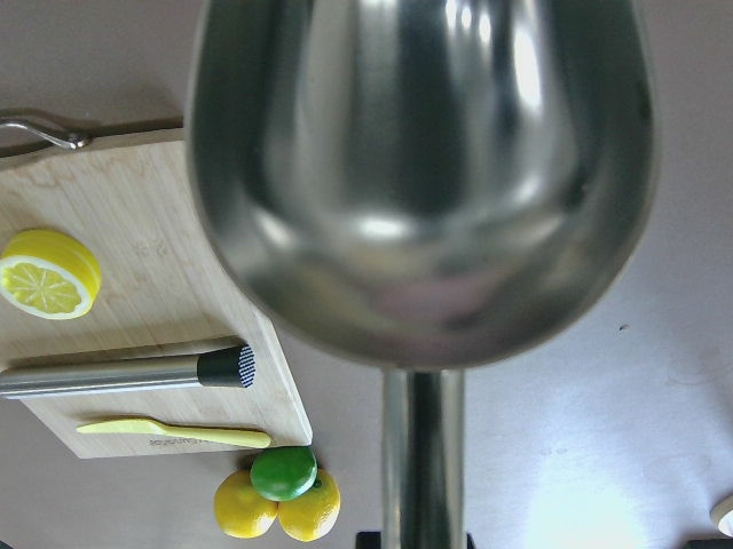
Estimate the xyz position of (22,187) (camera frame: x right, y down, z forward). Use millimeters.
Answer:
(-201, -50, 307)

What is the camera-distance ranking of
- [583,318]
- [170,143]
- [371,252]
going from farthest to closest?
[583,318], [170,143], [371,252]

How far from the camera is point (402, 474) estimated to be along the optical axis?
0.264 feet

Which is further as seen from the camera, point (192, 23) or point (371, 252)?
point (192, 23)

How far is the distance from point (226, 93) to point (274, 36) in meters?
0.017

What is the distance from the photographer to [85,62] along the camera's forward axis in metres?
0.275

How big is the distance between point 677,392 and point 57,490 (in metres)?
0.672

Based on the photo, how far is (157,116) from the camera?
0.295 m

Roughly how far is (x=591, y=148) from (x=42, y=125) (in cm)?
29.9

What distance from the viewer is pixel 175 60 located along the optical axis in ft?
0.896

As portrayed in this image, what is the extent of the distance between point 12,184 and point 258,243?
27.4 centimetres

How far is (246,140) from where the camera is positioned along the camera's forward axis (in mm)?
110

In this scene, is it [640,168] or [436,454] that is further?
[640,168]

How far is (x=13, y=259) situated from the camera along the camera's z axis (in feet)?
1.043

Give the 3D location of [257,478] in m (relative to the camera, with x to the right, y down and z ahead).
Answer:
(-0.107, 0.198, 0.510)

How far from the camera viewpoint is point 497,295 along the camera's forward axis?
0.115 meters

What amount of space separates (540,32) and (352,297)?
73mm

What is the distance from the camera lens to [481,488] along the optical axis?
603 mm

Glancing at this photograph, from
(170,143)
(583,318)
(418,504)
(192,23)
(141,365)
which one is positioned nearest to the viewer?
(418,504)

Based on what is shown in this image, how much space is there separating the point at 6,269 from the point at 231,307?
13.9 cm

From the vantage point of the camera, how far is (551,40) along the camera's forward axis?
117 mm

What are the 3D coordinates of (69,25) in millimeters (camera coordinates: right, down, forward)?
(-149, -123, 262)

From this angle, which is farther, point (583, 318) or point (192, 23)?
point (583, 318)
